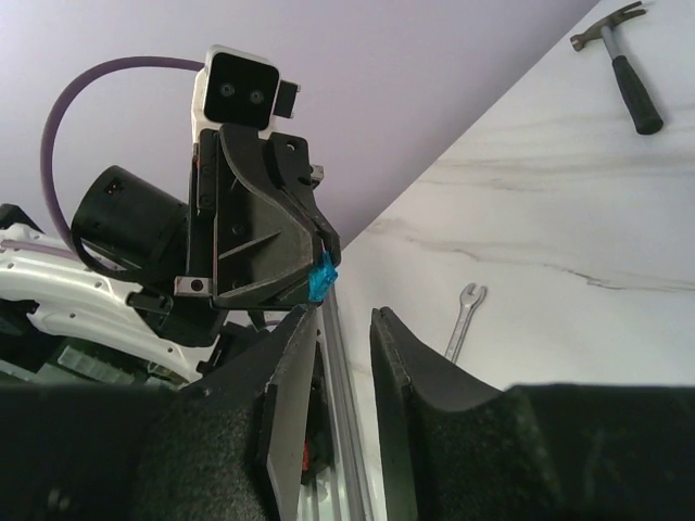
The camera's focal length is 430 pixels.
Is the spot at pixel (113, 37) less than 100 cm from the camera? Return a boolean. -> True
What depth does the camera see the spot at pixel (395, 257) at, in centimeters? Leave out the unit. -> 60.6
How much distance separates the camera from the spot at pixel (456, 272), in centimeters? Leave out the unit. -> 48.6
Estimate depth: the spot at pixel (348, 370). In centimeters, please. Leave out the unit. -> 53.6
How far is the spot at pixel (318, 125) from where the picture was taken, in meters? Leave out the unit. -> 0.656
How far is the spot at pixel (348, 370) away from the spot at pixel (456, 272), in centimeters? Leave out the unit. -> 18.2
